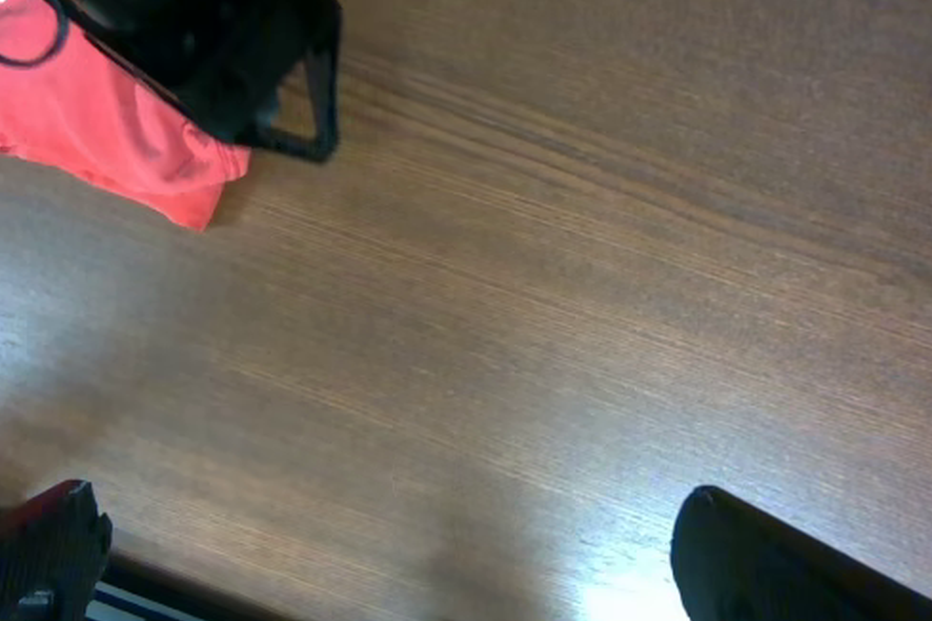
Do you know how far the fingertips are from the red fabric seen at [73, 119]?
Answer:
332 millimetres
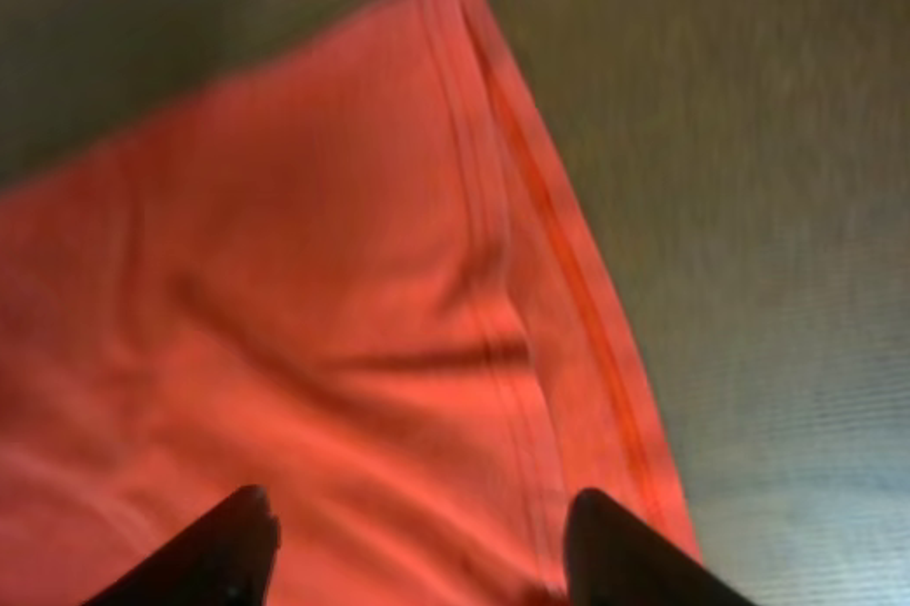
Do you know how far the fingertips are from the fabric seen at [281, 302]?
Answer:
151 millimetres
